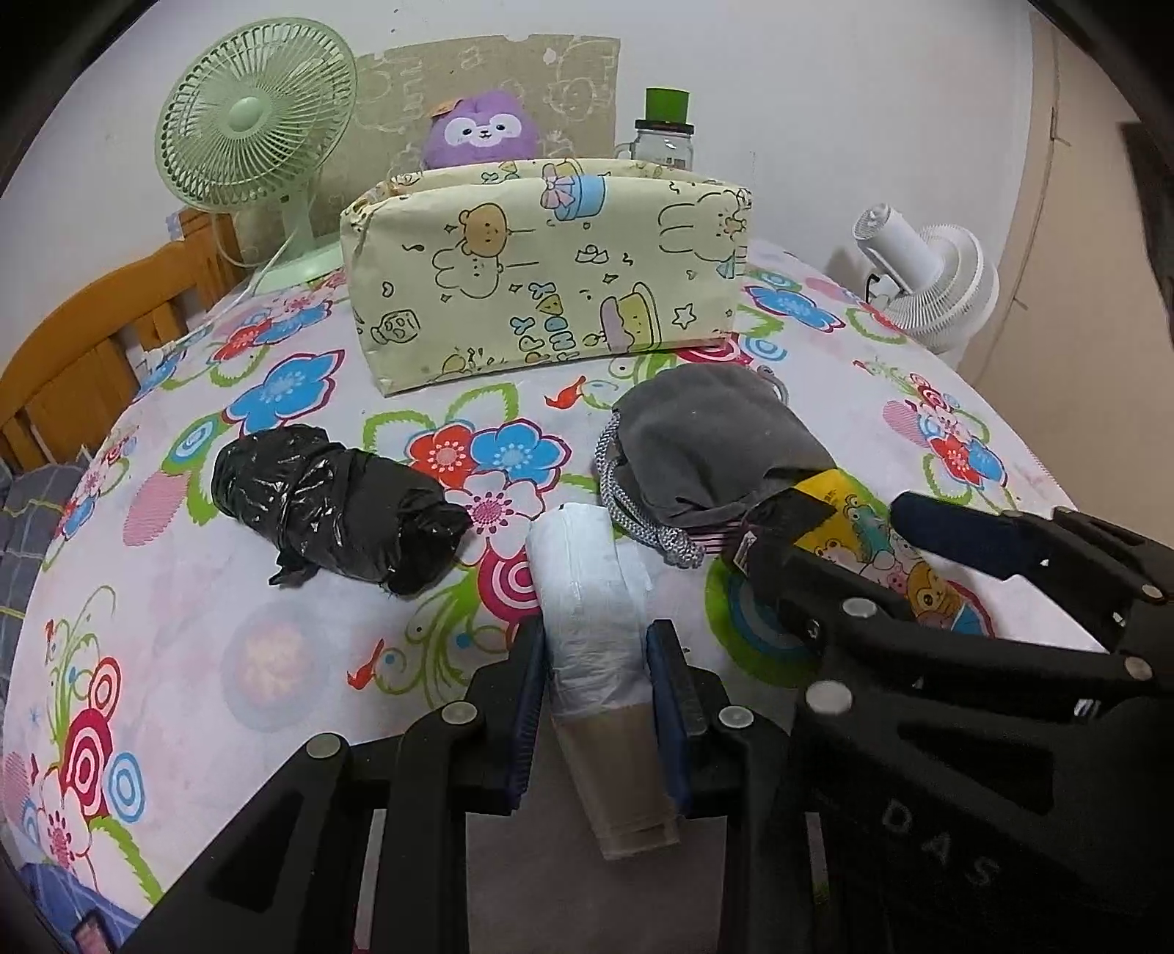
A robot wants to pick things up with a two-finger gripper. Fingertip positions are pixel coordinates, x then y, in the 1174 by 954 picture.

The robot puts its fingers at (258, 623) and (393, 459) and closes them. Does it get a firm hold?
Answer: Yes

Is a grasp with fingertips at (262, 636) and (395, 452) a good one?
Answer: Yes

